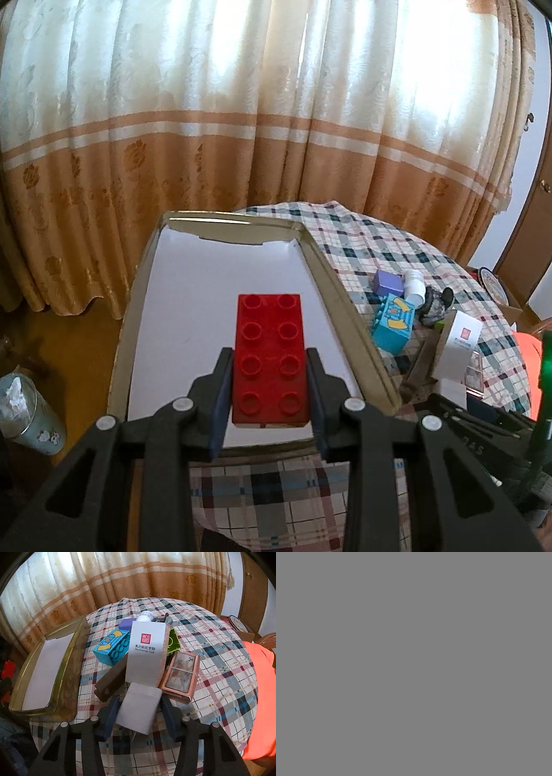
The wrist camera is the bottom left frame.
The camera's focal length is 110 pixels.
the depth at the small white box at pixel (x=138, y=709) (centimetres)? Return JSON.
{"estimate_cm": 10.5}

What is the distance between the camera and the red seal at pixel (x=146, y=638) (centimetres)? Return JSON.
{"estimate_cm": 11.1}

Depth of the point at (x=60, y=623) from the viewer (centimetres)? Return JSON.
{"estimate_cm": 54.1}

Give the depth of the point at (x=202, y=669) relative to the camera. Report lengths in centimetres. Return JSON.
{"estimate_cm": 13.7}

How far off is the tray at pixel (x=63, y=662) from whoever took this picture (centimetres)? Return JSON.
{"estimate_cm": 13.1}

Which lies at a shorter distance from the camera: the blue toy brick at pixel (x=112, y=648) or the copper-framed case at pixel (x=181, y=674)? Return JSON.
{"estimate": "copper-framed case"}

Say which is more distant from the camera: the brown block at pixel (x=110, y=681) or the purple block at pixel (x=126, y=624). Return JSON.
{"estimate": "purple block"}

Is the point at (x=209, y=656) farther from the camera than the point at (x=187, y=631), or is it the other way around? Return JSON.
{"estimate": "point at (x=187, y=631)"}

